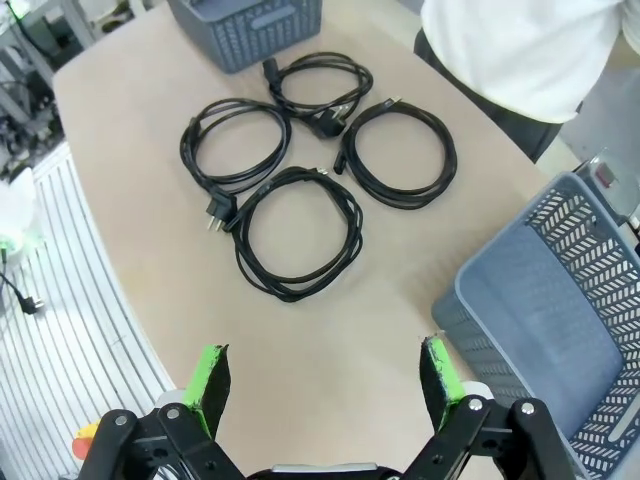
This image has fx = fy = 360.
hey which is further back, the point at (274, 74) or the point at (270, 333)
the point at (274, 74)
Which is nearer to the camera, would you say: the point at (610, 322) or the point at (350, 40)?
the point at (610, 322)
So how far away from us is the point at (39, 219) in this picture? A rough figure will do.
635mm
